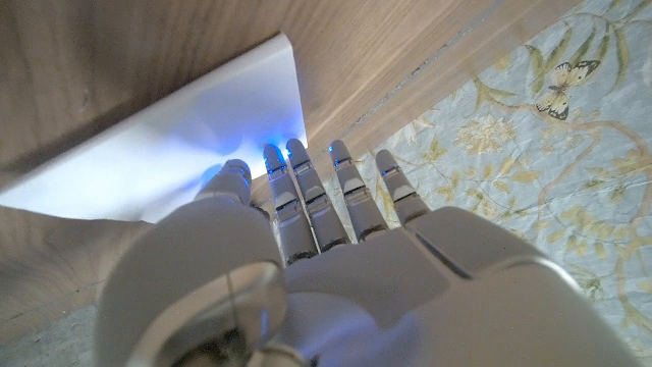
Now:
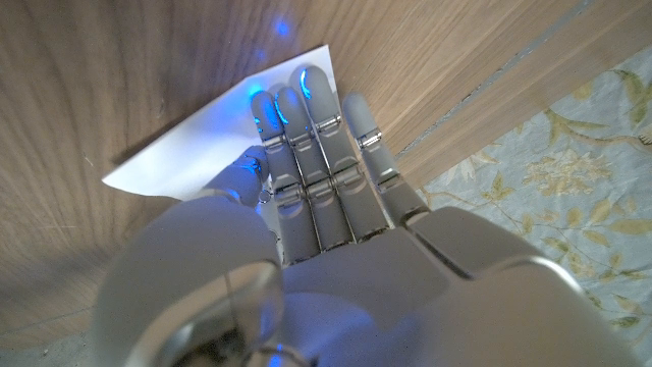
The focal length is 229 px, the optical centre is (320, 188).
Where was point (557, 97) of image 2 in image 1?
[484, 67]
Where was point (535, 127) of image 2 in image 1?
[465, 94]
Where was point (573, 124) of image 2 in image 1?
[493, 92]
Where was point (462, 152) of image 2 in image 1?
[406, 118]
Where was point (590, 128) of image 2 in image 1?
[505, 97]
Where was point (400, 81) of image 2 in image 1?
[360, 58]
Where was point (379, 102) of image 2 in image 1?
[339, 79]
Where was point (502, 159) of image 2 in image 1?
[439, 123]
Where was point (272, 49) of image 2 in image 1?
[227, 29]
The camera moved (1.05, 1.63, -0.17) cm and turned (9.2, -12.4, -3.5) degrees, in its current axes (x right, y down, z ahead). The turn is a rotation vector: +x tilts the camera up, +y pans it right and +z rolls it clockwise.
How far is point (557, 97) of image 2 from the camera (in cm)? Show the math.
In image 1: (484, 67)
Lens distortion: small, but non-square pixels can throw off triangulation
Estimated depth ≈ 35.2 cm
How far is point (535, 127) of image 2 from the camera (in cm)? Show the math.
In image 1: (465, 94)
Lens distortion: small, but non-square pixels can throw off triangulation
Estimated depth ≈ 39.3 cm
